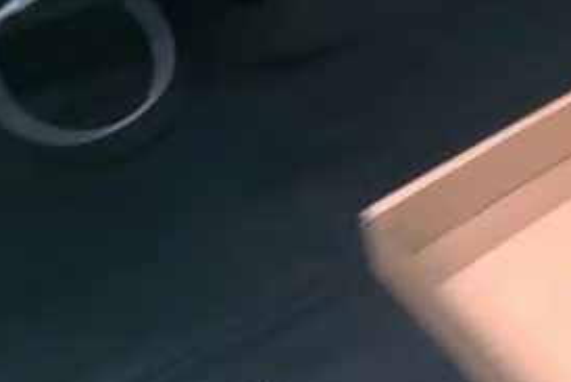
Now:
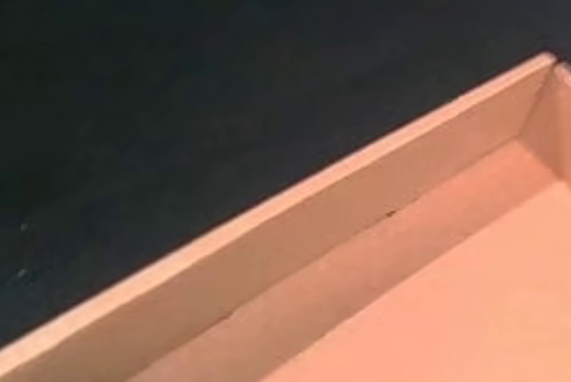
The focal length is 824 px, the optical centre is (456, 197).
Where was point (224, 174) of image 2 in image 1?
[481, 132]
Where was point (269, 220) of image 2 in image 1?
[509, 138]
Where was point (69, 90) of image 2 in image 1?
[388, 95]
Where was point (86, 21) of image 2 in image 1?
[392, 57]
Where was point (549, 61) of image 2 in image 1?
out of view
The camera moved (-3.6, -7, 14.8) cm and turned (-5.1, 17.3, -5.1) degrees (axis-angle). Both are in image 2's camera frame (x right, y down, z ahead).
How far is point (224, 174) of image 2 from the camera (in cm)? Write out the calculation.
Match in image 1: (481, 132)
Lens distortion: small
With the camera's turn undone = (481, 132) rotated by (5.1, -17.3, 5.1) degrees = (235, 44)
Parallax in y = 44 - 174 = -130 px
Pixels from centre = 44 - 197 = -153 px
Depth = (focal length · move down - pixels from centre · move ahead) / parallax = (824 · (-7) - (-153) · 14.8) / (-130) = (-5768 - (-2264.4)) / (-130) = -3503.6 / (-130) = 27.0 cm
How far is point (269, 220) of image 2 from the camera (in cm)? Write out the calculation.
Match in image 1: (509, 138)
Lens distortion: small
With the camera's turn undone = (509, 138) rotated by (5.1, -17.3, 5.1) degrees = (264, 54)
Parallax in y = 54 - 220 = -166 px
Pixels from centre = 54 - 197 = -143 px
Depth = (focal length · move down - pixels from centre · move ahead) / parallax = (824 · (-7) - (-143) · 14.8) / (-166) = (-5768 - (-2116.4)) / (-166) = -3651.6 / (-166) = 22.0 cm
